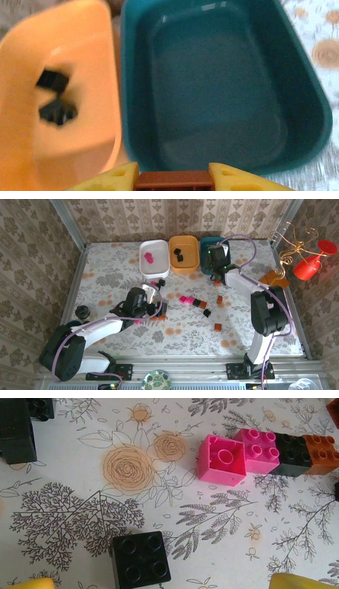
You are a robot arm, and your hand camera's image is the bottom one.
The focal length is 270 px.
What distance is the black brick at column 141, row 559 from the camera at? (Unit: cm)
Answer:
16.3 centimetres.
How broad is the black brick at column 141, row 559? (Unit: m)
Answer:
0.032 metres.
